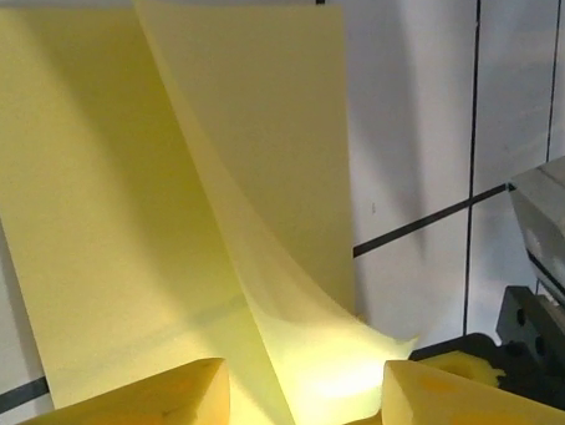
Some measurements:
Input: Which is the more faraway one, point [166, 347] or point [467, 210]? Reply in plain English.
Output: Looks like point [467, 210].
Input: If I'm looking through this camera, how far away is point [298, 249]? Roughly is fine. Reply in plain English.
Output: Looks like 0.15 m.
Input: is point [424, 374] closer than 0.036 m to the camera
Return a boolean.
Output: false
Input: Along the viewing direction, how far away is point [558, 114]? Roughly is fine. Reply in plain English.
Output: Roughly 0.29 m from the viewpoint.
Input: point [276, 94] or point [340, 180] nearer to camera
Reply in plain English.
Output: Point [276, 94], it seems.
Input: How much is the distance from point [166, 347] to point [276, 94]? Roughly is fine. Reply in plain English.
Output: That's roughly 0.07 m.
